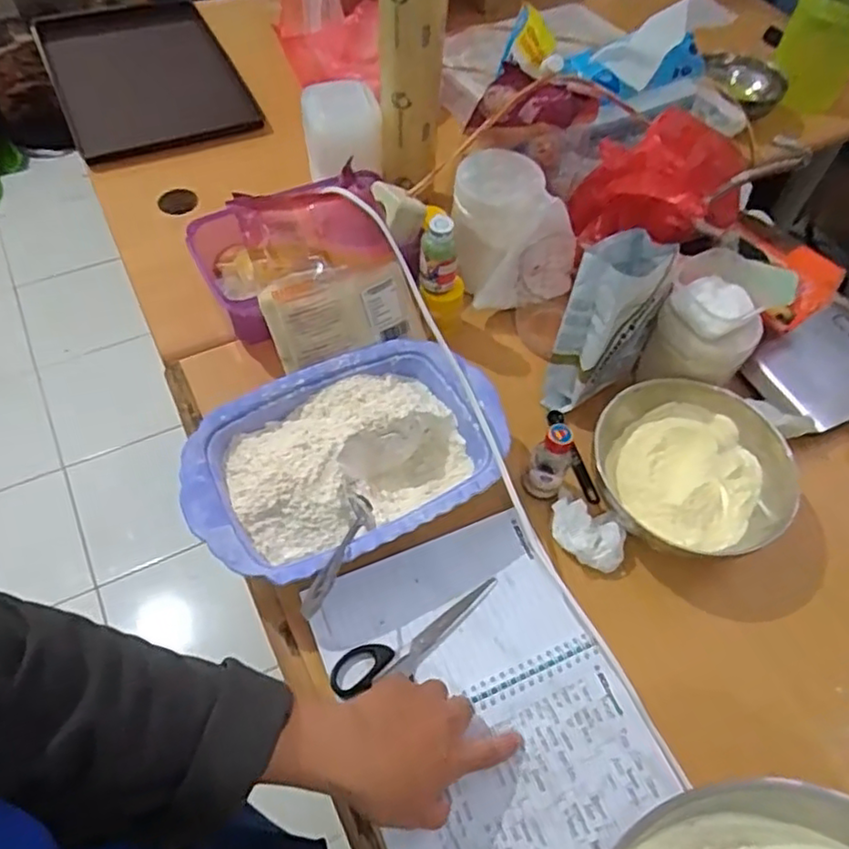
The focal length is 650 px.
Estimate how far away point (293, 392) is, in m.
0.539
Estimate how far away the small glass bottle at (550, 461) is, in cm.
57.2
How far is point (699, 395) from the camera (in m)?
0.569
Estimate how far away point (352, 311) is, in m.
0.589
